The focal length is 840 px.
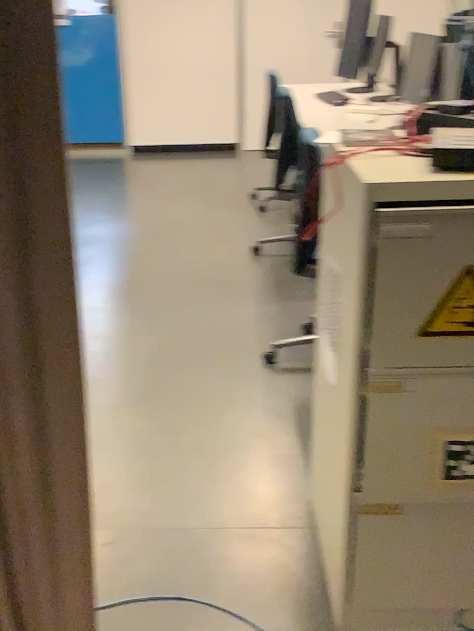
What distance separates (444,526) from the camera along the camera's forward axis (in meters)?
1.94

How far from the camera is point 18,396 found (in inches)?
61.6

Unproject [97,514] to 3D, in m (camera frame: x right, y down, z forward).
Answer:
(-0.43, 0.61, 2.51)

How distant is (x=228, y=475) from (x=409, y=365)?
3.74 feet

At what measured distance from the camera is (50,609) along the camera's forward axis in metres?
1.75

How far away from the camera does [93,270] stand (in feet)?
15.8

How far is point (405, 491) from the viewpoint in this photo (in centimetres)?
187

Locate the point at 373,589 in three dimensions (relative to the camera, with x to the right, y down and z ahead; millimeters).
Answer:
(331, 665, 2014)

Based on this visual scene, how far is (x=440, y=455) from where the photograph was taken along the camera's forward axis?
183cm

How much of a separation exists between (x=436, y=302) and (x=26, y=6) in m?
0.94

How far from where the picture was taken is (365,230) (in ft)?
5.54

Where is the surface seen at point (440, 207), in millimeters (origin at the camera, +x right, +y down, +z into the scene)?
(388, -205, 1640)

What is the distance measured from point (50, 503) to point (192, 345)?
2141mm

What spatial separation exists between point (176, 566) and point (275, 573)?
0.90ft

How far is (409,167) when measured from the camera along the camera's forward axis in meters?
1.73

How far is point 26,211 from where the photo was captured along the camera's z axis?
4.74 feet
